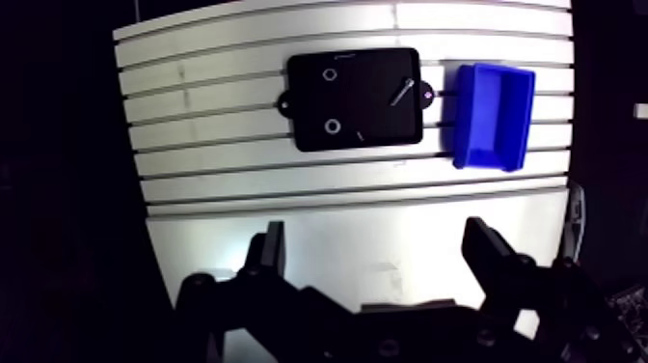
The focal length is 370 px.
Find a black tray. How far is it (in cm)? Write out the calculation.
Pixel: (371, 82)
Opposite edges: (277, 104), (433, 93)
Apparent size = √((433 − 277)² + (104 − 93)²) = 156 px
Actual size ≈ 24.4 cm
Depth = focal length × actual size / apparent size = 370 × 24.4 / 156 = 57.9 cm
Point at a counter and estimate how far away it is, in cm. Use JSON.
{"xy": [242, 174], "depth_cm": 61.1}
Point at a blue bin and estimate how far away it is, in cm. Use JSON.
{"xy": [493, 117], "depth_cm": 54.9}
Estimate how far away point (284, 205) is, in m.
0.627
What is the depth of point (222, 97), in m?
0.570
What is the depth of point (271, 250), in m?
0.139
